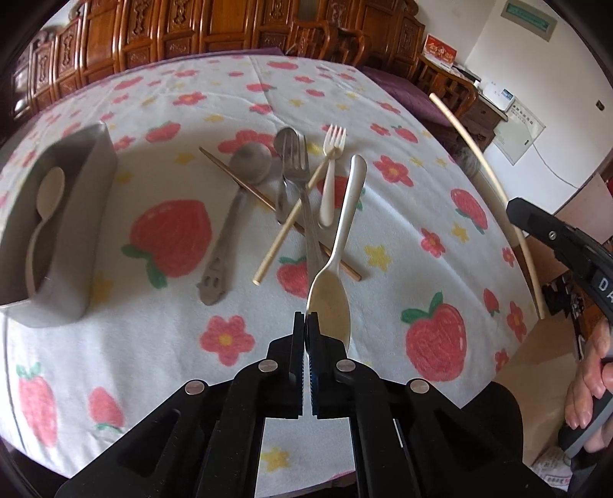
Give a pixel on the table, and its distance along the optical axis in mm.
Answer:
(115, 364), 115 mm

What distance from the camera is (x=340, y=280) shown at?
0.482ft

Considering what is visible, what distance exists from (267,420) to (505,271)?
34.1 cm

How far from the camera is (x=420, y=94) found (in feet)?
2.826

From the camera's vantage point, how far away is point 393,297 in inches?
7.40

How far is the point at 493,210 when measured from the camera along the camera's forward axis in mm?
1273

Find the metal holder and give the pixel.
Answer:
(58, 230)

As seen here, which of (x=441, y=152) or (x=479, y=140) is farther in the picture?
(x=479, y=140)

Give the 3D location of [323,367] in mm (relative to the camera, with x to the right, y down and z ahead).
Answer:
(6, 39, 79)

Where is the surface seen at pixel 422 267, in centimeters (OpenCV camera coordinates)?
(11.3, 0.7, 21.0)

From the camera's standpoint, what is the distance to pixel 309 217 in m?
0.207

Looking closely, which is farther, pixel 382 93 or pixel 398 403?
pixel 382 93

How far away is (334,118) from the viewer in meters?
0.312

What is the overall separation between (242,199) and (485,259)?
29.9 cm

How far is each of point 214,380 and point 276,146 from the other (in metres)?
0.234

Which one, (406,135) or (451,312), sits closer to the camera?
(451,312)

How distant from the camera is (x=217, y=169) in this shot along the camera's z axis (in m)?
0.215

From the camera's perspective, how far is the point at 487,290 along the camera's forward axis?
0.719 feet

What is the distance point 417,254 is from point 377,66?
1.432m
